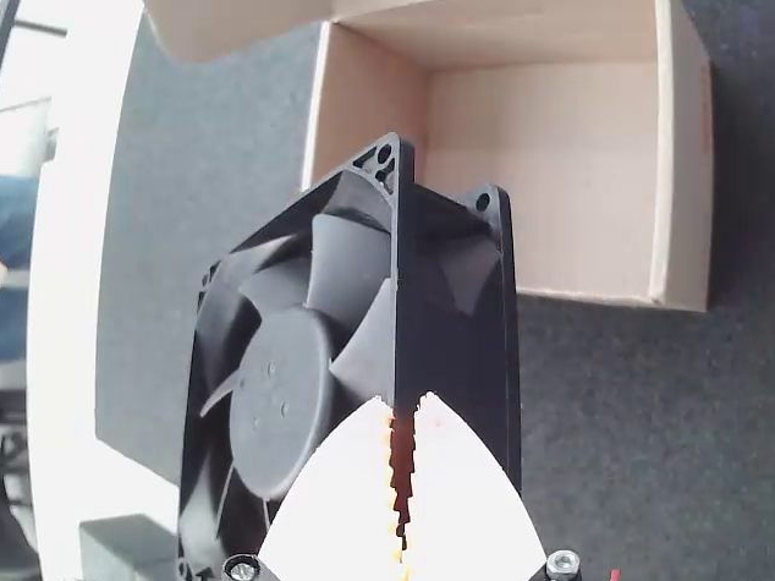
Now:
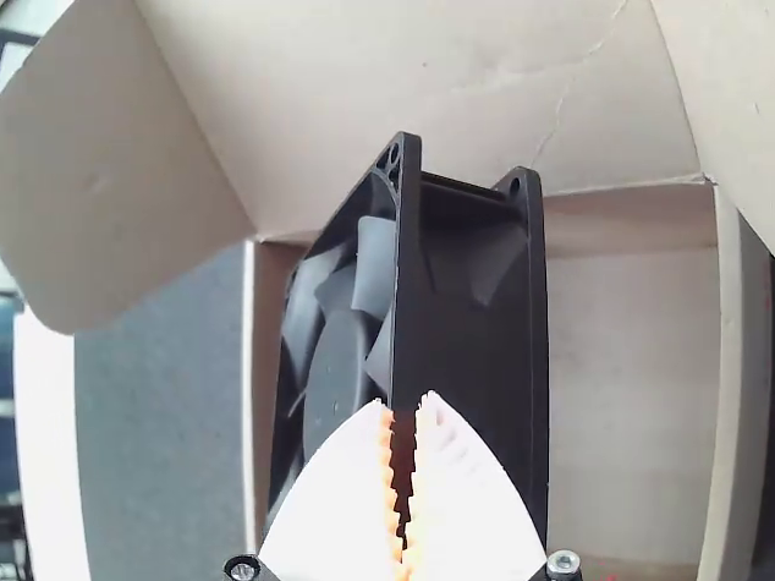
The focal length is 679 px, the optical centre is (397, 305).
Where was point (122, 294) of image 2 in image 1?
[235, 36]
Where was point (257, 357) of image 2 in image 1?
[324, 102]
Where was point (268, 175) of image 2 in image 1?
out of view
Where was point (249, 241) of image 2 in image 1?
[325, 21]
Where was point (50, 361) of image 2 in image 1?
[81, 195]
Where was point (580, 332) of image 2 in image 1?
[569, 116]
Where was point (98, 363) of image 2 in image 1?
[135, 184]
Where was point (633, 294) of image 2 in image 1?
[611, 91]
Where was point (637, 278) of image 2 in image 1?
[614, 80]
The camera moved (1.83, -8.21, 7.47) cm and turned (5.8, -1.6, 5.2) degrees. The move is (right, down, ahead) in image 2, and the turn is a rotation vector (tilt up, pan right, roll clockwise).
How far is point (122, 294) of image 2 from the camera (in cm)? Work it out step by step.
Same point in image 1: (235, 36)
Lens distortion: too large to triangulate
Estimated depth ≈ 21.1 cm
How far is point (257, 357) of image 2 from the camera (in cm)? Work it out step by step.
Same point in image 1: (324, 102)
Lens distortion: too large to triangulate
Estimated depth ≈ 24.5 cm
